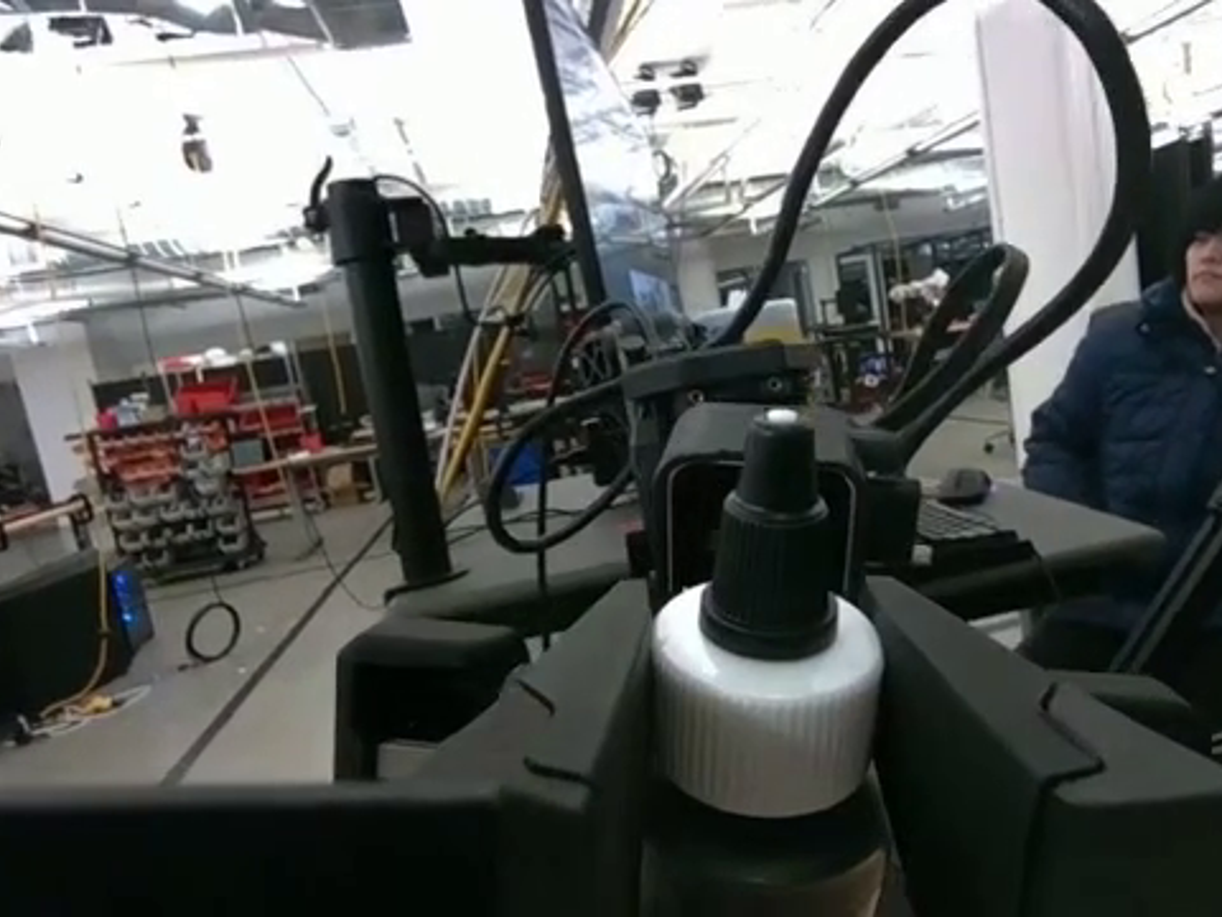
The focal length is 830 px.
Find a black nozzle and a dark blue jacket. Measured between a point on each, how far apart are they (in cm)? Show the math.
Black nozzle: at (770, 602), depth: about 8.7 cm
Dark blue jacket: at (1136, 424), depth: about 122.3 cm
Difference across the image: about 66.3 cm
Depth difference = 122.3 - 8.7 = 113.6 cm
Distance = sqrt(difference across the image^2 + depth difference^2) = sqrt(66.3^2 + 113.6^2) = 131.5 cm
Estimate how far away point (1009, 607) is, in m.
0.816
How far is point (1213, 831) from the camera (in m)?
0.044
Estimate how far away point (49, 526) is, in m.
4.420
